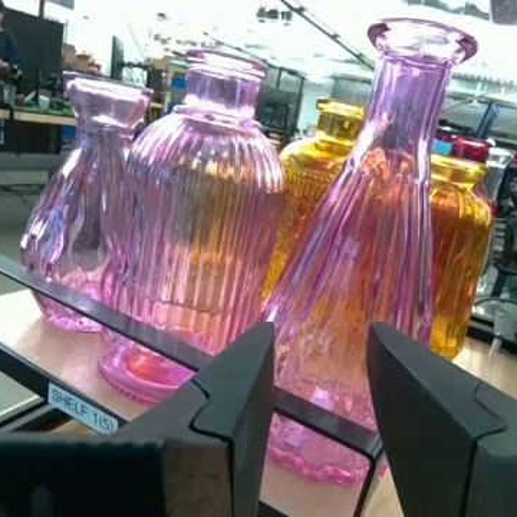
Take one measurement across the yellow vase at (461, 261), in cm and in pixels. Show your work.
True span ≈ 10.4 cm
Edges: (460, 159), (462, 347)
Span in the image = √((462 − 460)² + (347 − 159)²) = 188 px
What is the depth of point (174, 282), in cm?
16.8
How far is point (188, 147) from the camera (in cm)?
15.7
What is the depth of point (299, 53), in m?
5.332
